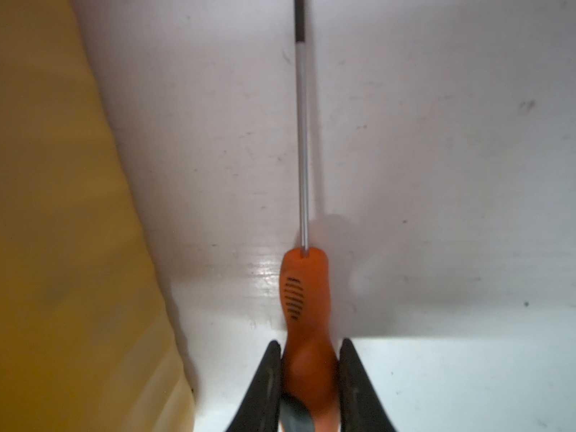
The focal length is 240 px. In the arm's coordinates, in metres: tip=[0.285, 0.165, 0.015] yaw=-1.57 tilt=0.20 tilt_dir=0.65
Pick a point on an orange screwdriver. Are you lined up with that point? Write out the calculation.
Orange screwdriver: pixel (309, 360)
Spot straight below the gripper: (307, 352)
Error right in the image ≈ 0.002 m
Error up in the image ≈ 0.011 m, ignoring height (the point only appears below the landing spot because of the viewpoint)
Image right, in the arm's axes = (cos(yaw), sin(yaw)) = (cos(-1.57), sin(-1.57)) = (0.001, -1.000)
Image up, in the arm's axes = (-sin(yaw), cos(yaw)) = (1.000, 0.001)
Move = error right * image right + error up * image up = 0.002 * (0.001, -1.000) + 0.011 * (1.000, 0.001) = (0.011, -0.002) m
New position = tip + move = (0.285, 0.165) + (0.011, -0.002) = (0.296, 0.163) m
Length of the move = sqrt(0.011^2 + (-0.002)^2) = 0.011 m
Lined up (within 0.02 m)? 0.011 < 0.02, so yes
